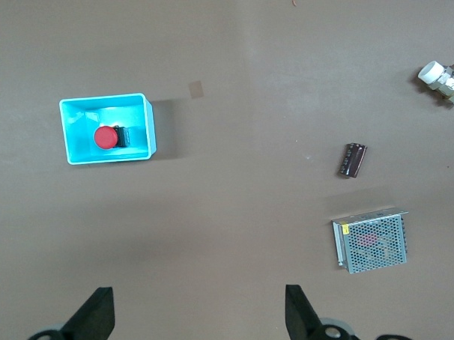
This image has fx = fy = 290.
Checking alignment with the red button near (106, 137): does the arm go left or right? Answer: left
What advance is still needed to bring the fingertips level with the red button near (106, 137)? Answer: 32.3 cm
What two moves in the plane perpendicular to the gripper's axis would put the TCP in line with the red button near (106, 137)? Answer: left 17.6 cm and up 10.9 cm
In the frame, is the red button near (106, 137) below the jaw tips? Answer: no
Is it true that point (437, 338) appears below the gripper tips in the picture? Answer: yes
